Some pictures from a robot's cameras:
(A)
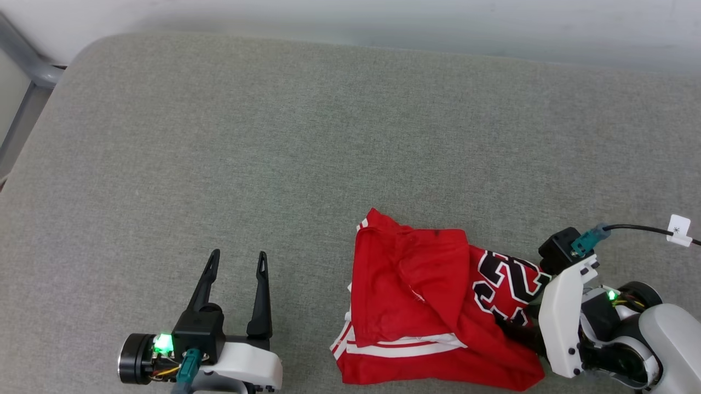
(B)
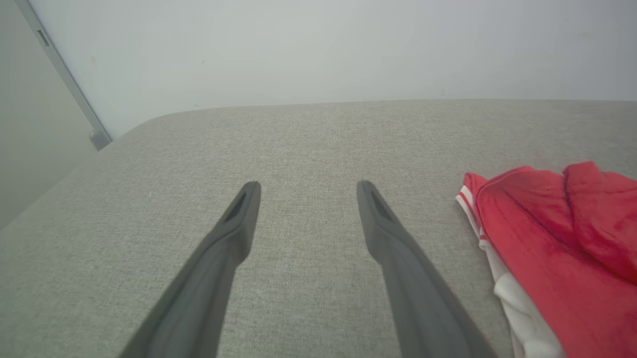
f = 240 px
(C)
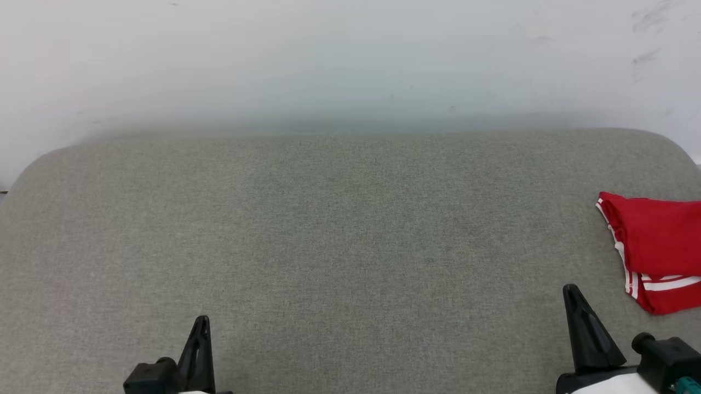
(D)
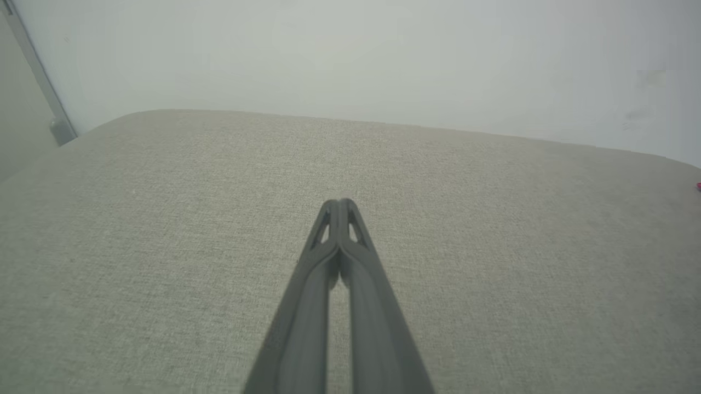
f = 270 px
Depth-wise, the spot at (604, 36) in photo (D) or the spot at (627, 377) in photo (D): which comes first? The spot at (627, 377) in photo (D)
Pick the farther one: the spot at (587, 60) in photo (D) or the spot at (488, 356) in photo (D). The spot at (587, 60) in photo (D)
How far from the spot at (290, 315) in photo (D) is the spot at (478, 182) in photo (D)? 304 millimetres
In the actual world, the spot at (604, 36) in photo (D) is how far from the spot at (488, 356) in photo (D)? 733 millimetres
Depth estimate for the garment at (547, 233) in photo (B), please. 152 millimetres
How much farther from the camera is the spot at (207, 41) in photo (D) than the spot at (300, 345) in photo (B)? 428 millimetres
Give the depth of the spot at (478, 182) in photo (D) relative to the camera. 313 millimetres
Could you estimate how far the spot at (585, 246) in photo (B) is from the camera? 138 millimetres
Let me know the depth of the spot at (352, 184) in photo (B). 238 millimetres
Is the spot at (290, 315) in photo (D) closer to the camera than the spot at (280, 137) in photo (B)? Yes
